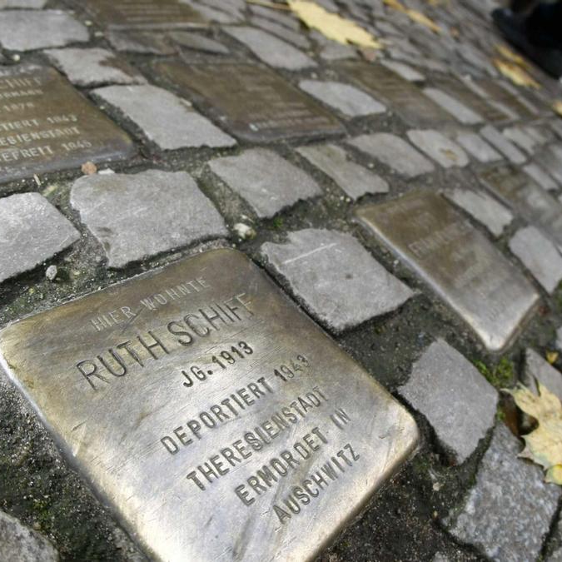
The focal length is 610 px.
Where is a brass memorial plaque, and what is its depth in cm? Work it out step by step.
Position in the image: (211, 411)
Endpoints: (7, 327), (381, 483)
Span in pixels = sqrt((381 - 7)^2 + (483 - 327)^2) = 405 px
Actual span ≈ 12.6 cm
Distance = focal length * actual span / span in pixels = 610 * 12.6 / 405 = 19.0 cm
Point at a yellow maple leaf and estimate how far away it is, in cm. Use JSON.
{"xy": [551, 435], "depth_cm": 24.8}
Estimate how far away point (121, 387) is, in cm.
18.5
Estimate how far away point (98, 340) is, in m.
0.193
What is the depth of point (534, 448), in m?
0.240
